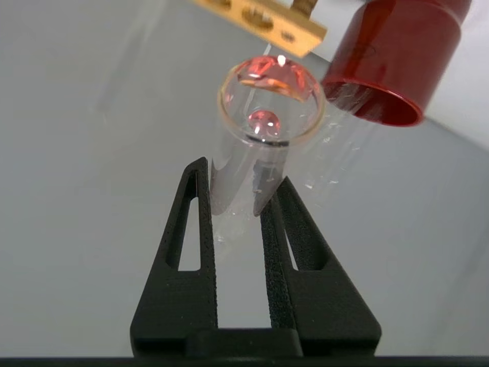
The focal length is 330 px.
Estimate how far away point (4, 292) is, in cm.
42.7
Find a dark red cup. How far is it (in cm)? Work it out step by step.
Position in the image: (386, 67)
Endpoints: (348, 27), (443, 72)
Size in pixels = √((443 - 348)² + (72 - 27)²) = 105 px
Physical size ≈ 7.4 cm
Depth = focal length × physical size / size in pixels = 330 × 7.4 / 105 = 23.3 cm
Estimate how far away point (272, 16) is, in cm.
19.9
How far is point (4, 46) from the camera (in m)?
0.386
